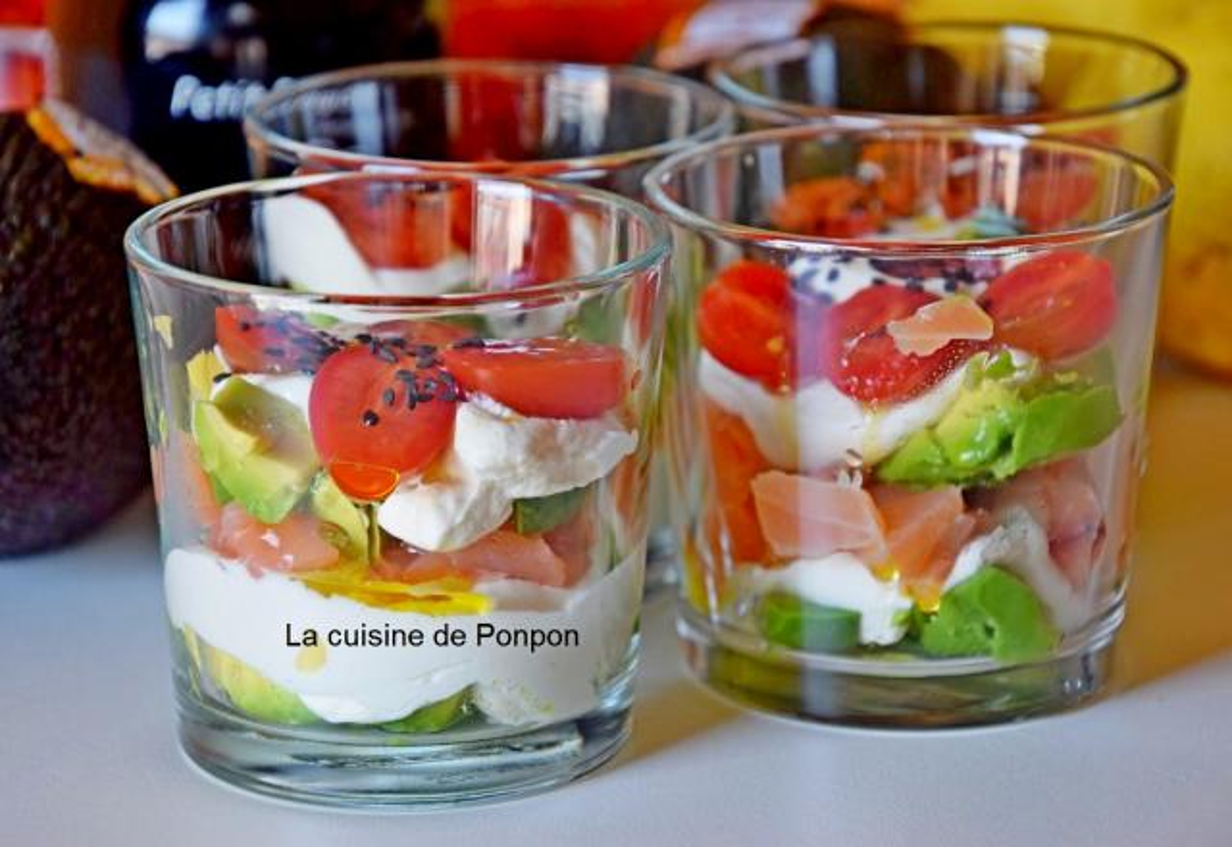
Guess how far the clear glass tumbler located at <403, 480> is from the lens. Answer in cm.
52.4 cm.
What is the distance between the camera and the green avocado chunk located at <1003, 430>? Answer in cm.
55.4 cm.
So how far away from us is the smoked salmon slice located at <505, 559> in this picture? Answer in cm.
53.4 cm.
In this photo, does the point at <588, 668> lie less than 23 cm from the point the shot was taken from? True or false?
False.
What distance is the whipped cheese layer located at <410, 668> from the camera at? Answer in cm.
53.3 cm.
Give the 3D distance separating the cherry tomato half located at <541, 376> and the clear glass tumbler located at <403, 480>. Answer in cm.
2.7 cm.
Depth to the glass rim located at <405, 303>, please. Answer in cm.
51.7 cm.
